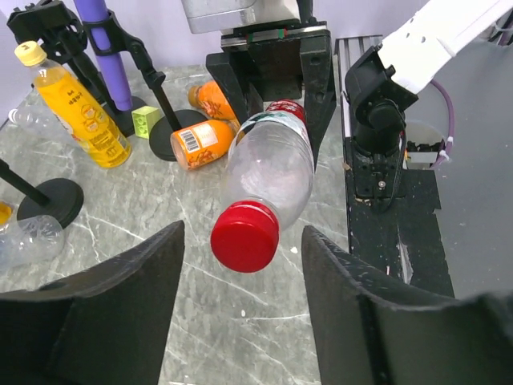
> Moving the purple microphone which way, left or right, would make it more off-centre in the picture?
left
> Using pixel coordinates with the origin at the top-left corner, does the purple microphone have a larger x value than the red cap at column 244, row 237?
no
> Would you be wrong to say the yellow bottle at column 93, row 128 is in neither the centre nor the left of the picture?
yes
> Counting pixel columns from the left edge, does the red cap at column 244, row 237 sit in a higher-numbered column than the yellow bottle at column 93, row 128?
yes
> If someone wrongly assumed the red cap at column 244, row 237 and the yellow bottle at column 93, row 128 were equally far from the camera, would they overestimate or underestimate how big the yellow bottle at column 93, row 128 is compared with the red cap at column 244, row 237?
underestimate
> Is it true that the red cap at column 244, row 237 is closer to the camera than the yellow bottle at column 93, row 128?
yes
